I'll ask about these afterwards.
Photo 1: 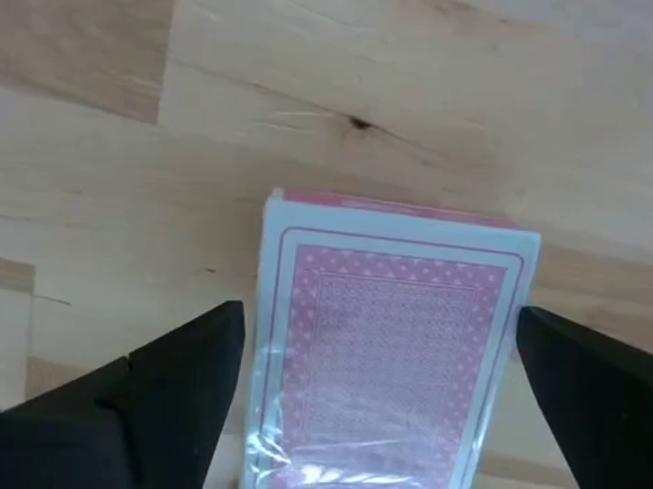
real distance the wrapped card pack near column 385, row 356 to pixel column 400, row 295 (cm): 1.7
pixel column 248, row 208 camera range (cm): 11.8
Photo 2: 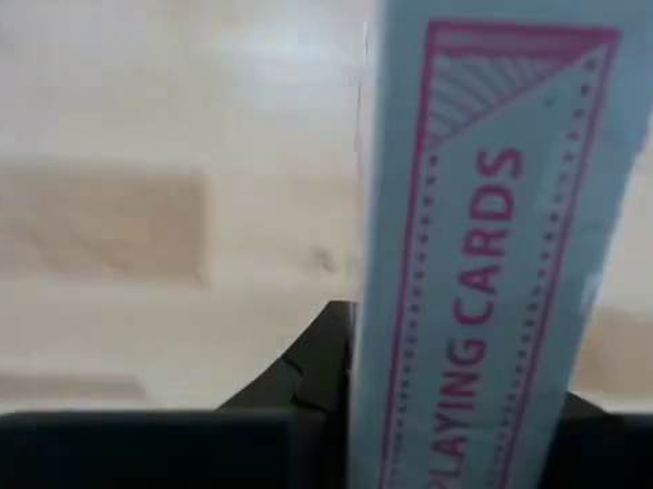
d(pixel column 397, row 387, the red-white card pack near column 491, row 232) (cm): 2.2
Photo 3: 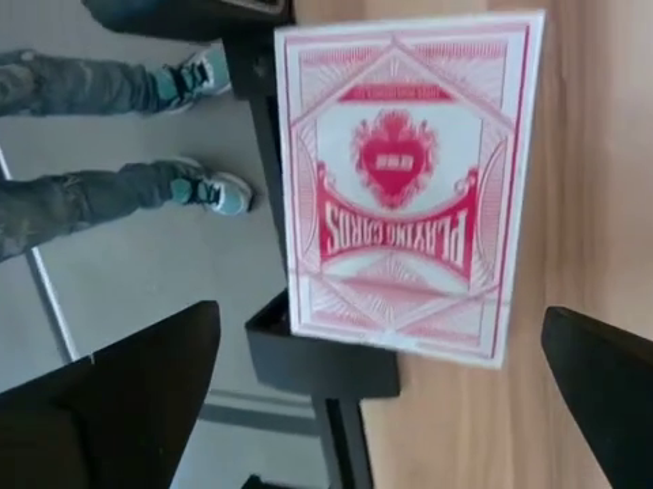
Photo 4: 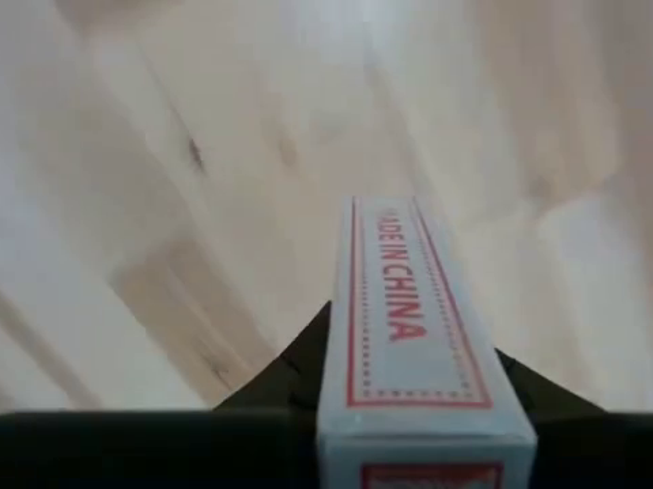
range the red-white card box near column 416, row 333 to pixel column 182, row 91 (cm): 12.6
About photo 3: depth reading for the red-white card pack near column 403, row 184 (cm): 11.4
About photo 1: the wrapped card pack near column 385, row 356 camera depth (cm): 11.0
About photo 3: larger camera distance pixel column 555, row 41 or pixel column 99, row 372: pixel column 555, row 41
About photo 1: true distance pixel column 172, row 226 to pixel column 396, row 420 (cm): 7.9
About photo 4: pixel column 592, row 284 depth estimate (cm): 21.5
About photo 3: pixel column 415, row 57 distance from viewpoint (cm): 10.4
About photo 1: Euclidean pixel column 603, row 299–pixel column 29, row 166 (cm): 16.4
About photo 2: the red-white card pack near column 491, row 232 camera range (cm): 4.6
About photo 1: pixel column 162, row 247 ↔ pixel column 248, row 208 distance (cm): 2.6
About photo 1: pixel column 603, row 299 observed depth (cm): 13.0
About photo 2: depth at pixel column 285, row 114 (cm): 18.0
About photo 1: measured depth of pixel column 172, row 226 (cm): 11.9
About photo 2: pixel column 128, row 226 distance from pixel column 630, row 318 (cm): 21.9
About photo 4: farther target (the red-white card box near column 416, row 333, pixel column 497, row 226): pixel column 497, row 226
